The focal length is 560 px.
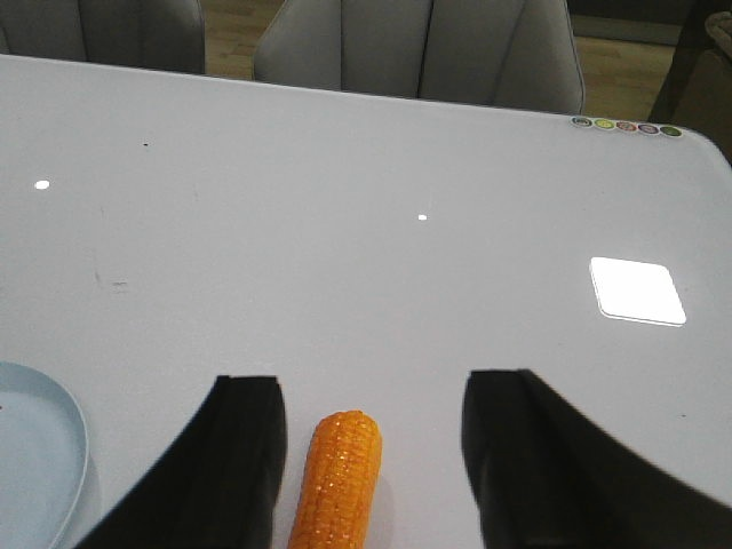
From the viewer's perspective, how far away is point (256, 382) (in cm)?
10.6

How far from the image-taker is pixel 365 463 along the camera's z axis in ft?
1.057

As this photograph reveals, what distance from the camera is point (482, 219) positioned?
57.0 centimetres

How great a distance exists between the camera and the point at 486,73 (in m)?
0.835

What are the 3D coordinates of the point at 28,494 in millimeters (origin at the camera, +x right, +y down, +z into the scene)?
(-199, 139, 338)

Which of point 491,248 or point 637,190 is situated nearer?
point 491,248

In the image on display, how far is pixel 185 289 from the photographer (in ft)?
1.547

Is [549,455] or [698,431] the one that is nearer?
[549,455]

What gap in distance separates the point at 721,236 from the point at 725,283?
75 millimetres

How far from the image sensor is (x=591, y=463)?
0.080 meters

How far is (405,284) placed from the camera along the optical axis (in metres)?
0.493

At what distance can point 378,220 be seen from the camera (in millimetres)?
558

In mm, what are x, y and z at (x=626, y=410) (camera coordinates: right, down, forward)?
(191, 108, 411)

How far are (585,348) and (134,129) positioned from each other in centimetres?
53.3

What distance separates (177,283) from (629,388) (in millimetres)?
367

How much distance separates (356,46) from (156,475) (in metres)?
0.859

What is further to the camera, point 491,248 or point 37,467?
point 491,248

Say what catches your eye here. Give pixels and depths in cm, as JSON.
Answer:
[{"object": "corn", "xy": [334, 482], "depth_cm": 31.1}]
